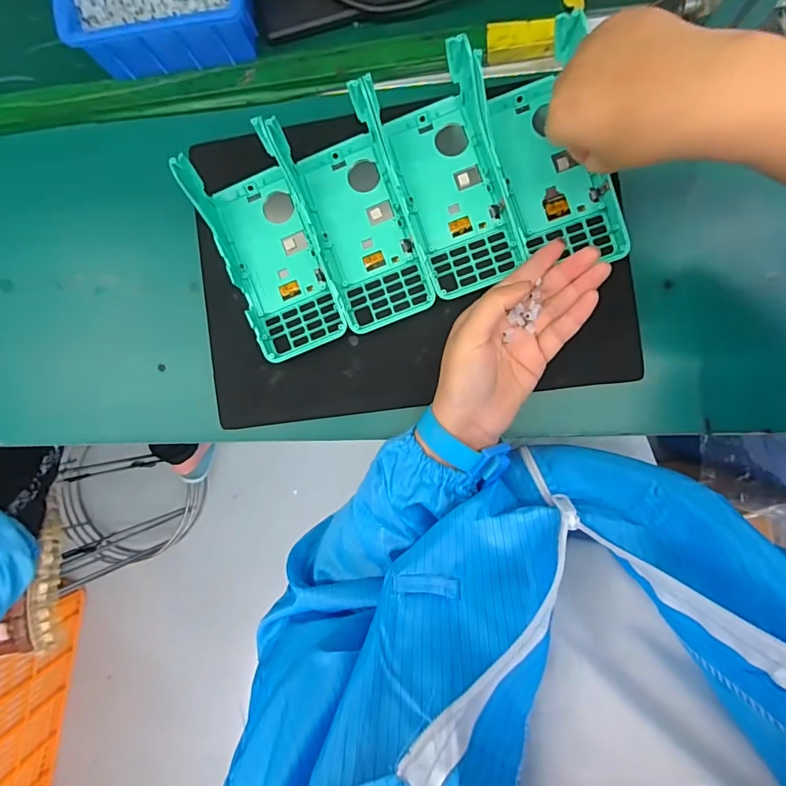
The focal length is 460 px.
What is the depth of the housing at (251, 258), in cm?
36.3
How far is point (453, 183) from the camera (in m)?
0.32
